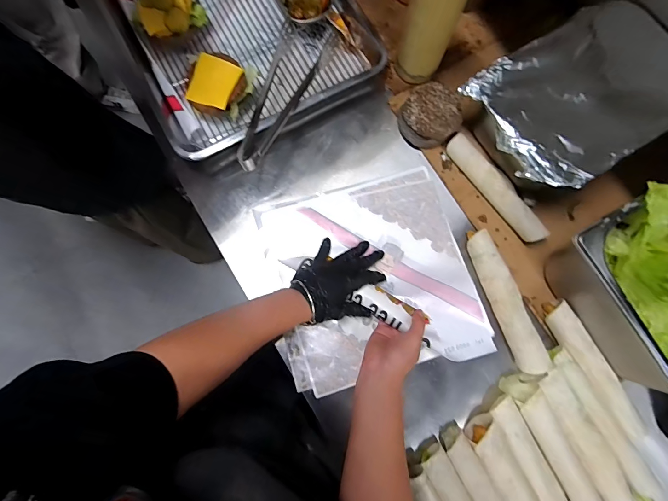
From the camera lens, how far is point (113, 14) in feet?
1.958

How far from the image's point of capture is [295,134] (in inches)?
23.55

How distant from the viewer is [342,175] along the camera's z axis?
0.582 meters

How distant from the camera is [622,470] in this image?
1.592 feet

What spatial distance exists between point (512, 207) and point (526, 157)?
0.090m

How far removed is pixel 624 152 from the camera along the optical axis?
1.570 feet

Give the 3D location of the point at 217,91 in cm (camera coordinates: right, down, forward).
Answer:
(-18.5, -25.1, 54.5)

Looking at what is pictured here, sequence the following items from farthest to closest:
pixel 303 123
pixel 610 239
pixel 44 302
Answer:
1. pixel 44 302
2. pixel 303 123
3. pixel 610 239

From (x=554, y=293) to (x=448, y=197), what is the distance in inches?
8.63

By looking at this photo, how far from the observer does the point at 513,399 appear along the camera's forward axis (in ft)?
1.642

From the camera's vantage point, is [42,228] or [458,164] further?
[42,228]

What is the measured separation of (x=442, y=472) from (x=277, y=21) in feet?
2.555

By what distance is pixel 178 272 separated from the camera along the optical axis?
142.3cm

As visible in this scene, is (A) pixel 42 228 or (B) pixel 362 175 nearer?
(B) pixel 362 175

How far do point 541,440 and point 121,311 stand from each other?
144.9cm

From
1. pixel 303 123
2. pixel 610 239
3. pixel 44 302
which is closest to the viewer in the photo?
pixel 610 239

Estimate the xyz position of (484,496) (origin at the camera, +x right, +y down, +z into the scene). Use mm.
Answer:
(205, 336, 469)

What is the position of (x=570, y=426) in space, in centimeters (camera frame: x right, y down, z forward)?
(33.8, 25.0, 49.0)

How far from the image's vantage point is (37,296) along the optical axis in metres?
1.279

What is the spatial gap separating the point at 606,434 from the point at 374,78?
66.4 cm

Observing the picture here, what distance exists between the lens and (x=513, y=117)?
0.495 m

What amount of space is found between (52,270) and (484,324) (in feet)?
4.963

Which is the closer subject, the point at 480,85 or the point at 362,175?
the point at 480,85
